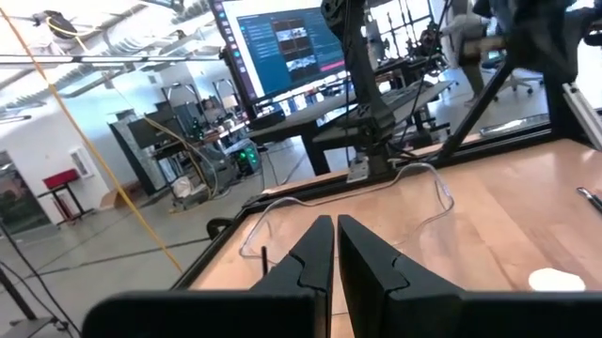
The spot at <310, 38> is at a depth of 4.8 ft.
Depth comparison of the spot at <159, 312> and the spot at <97, 135>: the farther is the spot at <97, 135>.
In this image, the depth of the spot at <531, 246> is roughly 1.2 ft.
From where the picture was taken, the spot at <324, 37> is about 5.1 ft away.
The nearer to the camera, of the spot at <44, 45> and the spot at <20, 160>, is the spot at <44, 45>.
